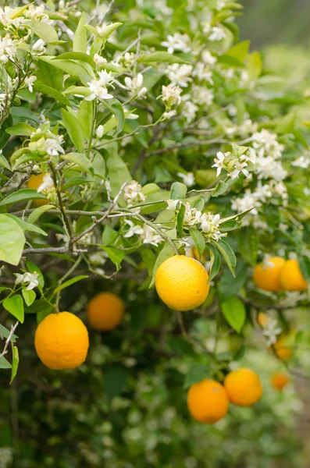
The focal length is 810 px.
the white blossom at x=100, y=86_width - 36 mm
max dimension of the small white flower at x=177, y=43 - 41 mm
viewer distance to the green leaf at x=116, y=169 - 1135 mm
